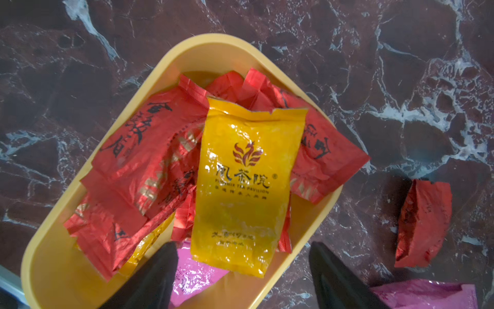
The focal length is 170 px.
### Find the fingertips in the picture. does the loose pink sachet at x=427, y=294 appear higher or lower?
lower

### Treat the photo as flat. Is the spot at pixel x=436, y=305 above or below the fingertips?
below

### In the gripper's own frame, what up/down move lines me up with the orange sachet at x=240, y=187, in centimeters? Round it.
3 centimeters up

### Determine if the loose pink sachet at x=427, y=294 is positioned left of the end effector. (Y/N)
N

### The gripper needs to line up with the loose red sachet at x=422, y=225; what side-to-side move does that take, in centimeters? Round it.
20 centimeters to the right

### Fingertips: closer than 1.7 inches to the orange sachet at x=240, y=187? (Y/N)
Y

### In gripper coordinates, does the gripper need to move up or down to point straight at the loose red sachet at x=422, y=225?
down

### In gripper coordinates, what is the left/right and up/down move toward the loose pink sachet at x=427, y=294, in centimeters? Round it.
21 centimeters to the right / 13 centimeters down

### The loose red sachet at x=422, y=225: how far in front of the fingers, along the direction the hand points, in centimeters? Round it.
8 centimeters

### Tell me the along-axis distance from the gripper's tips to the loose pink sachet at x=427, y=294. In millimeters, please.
48 millimeters

